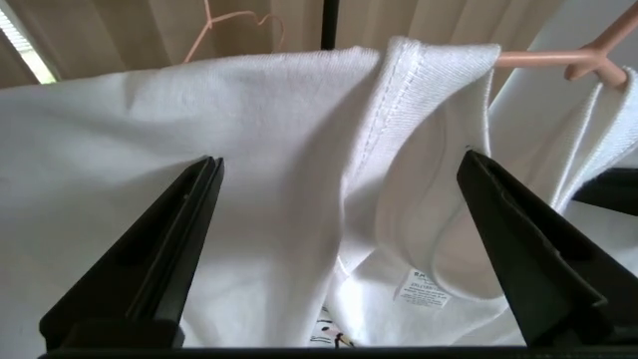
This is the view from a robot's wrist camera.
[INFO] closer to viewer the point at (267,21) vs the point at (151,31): point at (151,31)
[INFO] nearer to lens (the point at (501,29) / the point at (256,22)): point at (256,22)
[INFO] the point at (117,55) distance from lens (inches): 24
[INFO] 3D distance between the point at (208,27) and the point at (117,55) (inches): 7
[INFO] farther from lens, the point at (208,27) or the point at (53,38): point at (208,27)
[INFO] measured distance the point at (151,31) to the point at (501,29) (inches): 42
